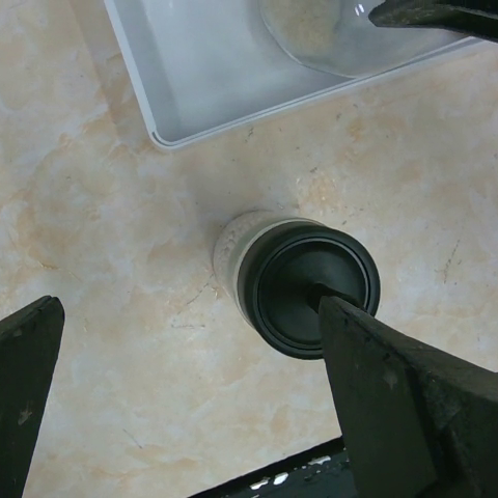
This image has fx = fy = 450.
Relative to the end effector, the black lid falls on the right.
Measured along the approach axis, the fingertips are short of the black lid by 4.3 cm.
